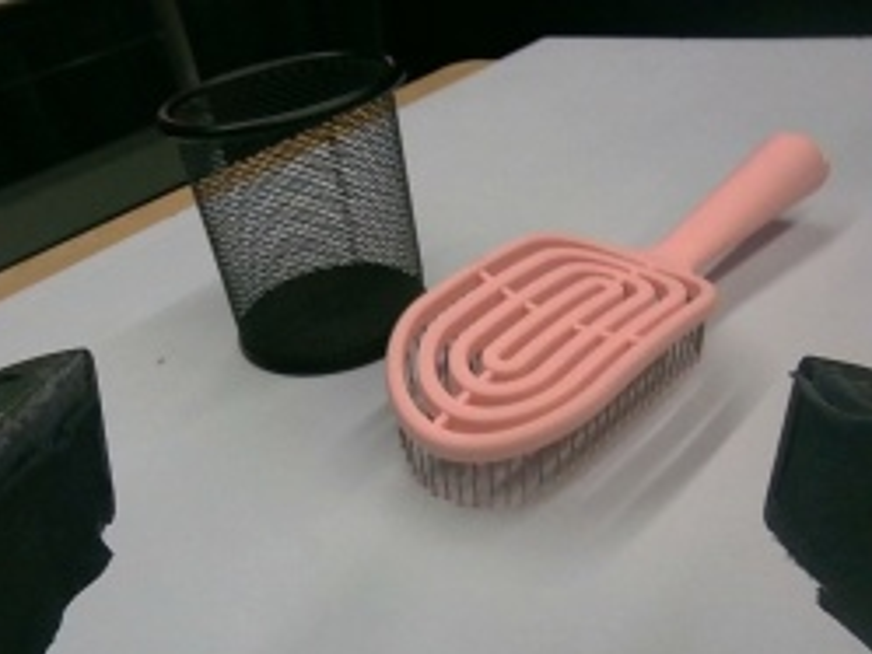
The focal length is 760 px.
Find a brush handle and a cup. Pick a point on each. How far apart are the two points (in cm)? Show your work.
Brush handle: pixel (775, 180), depth ~ 30.3 cm
Cup: pixel (285, 131), depth ~ 24.5 cm
Offset across the image ~ 18.9 cm
Depth offset = 30.3 - 24.5 = 5.8 cm
Total distance = sqrt(offset across the image**2 + depth offset**2) = sqrt(18.9**2 + 5.8**2) = 19.8 cm
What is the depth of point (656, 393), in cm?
25.8
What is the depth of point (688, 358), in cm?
26.4
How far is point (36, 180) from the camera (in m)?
1.717
